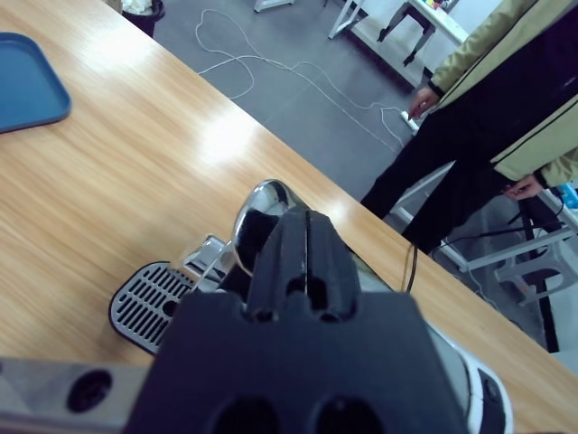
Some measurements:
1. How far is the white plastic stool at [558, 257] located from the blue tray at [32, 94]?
271.9 cm
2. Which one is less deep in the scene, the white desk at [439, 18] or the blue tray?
The blue tray
